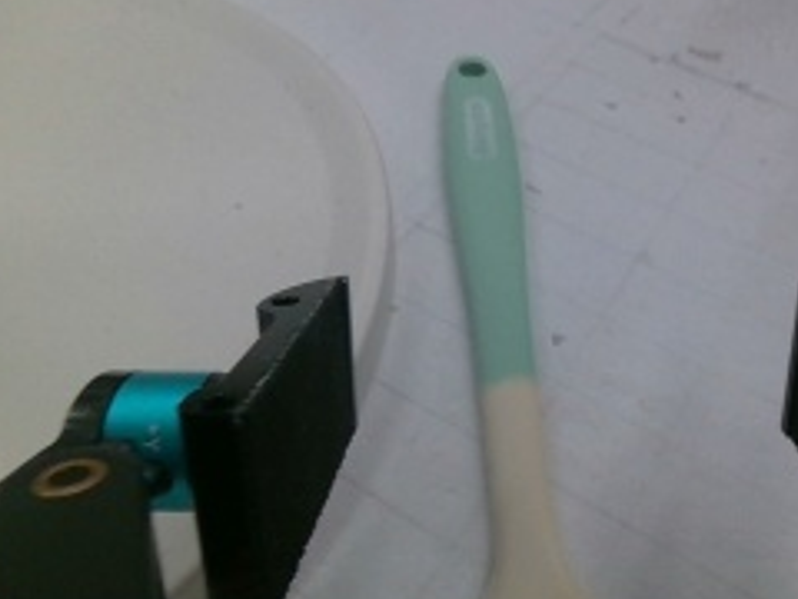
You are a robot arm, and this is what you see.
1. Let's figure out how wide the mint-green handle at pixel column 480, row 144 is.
16 millimeters
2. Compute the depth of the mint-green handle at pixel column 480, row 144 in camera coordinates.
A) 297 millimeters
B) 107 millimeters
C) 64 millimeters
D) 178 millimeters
D
